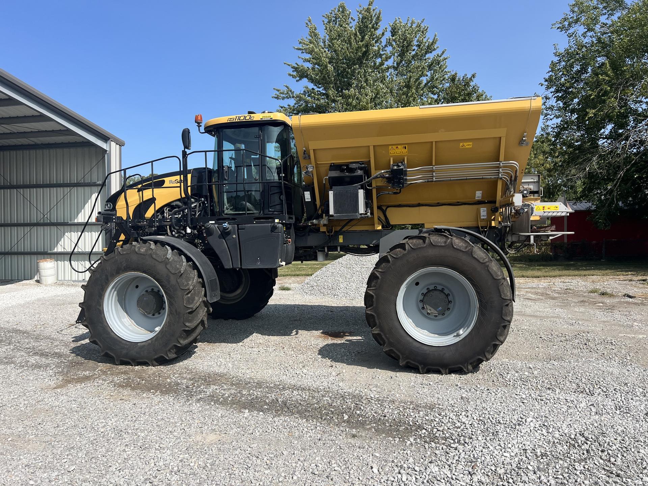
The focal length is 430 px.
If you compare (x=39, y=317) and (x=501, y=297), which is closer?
(x=501, y=297)

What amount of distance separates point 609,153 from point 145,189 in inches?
717

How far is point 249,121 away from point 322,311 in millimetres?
4069

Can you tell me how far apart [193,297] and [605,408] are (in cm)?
414

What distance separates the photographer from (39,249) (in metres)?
16.3

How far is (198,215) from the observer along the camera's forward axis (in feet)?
19.2

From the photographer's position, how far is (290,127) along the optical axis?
19.0ft

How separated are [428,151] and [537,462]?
3501 millimetres

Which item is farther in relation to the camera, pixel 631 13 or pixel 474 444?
pixel 631 13

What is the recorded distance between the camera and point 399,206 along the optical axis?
231 inches

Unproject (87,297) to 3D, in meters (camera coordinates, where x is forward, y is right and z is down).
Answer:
(5.20, -2.85, 0.66)

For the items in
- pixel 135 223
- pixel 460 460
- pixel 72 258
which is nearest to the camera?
pixel 460 460

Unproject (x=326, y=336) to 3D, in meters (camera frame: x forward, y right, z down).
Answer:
(6.34, 0.03, 1.38)

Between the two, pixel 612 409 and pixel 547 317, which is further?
pixel 547 317

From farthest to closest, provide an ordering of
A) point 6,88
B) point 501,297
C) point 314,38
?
point 314,38 > point 6,88 > point 501,297

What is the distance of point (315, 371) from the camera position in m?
4.72

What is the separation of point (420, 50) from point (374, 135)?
83.2ft

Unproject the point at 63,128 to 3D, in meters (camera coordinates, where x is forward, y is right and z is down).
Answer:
(13.98, -8.42, -3.72)

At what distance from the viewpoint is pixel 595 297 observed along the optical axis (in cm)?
1001

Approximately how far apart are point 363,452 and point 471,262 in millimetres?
2363

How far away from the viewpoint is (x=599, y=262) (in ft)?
63.4

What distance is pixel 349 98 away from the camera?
21.4m

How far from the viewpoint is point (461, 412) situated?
360 cm
